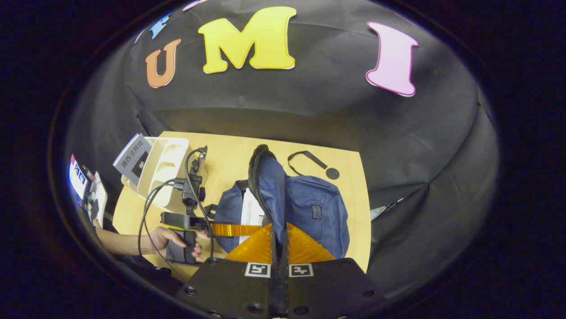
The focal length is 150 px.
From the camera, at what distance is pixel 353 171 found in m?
0.569

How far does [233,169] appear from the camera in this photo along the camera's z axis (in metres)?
0.569

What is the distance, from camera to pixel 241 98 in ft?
1.702

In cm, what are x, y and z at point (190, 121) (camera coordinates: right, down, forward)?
(-49.0, -24.3, 66.3)

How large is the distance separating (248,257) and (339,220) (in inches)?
15.14

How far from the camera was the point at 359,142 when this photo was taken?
58.2 cm

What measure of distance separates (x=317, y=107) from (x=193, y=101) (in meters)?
0.553

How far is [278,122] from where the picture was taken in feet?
1.911

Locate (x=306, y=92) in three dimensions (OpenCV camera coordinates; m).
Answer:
(0.079, -0.258, 0.454)

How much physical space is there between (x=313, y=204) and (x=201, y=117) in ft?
2.167

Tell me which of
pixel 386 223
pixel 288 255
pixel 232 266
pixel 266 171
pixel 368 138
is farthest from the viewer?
pixel 386 223

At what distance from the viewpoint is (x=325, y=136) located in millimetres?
604

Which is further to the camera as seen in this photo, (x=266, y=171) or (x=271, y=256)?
(x=266, y=171)

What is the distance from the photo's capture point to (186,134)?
0.734 metres

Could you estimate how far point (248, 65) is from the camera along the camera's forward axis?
41.7 centimetres

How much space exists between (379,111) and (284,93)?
1.134 feet

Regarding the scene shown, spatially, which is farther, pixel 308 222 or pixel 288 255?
pixel 308 222

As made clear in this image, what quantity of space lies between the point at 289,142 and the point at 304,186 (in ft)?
0.957

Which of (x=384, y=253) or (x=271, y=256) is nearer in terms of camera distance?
(x=271, y=256)

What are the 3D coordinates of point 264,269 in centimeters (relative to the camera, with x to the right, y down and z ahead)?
(-1.0, 6.7, 5.9)

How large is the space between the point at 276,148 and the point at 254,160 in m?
0.498

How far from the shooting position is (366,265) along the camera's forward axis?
1.023 ft

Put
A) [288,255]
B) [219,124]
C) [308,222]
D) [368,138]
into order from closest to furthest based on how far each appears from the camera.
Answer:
[288,255] < [308,222] < [368,138] < [219,124]
